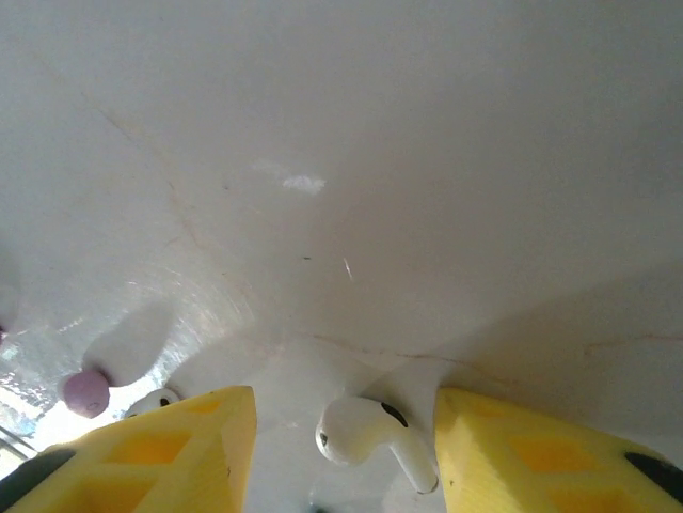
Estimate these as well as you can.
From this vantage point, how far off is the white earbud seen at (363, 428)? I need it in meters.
about 0.087m
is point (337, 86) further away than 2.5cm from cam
yep
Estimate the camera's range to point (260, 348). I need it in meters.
about 0.107m
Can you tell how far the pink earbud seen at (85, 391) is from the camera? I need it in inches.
about 6.0in
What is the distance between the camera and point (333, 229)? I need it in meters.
about 0.077m
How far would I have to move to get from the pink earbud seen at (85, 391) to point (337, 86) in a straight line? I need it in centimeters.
about 14.9cm
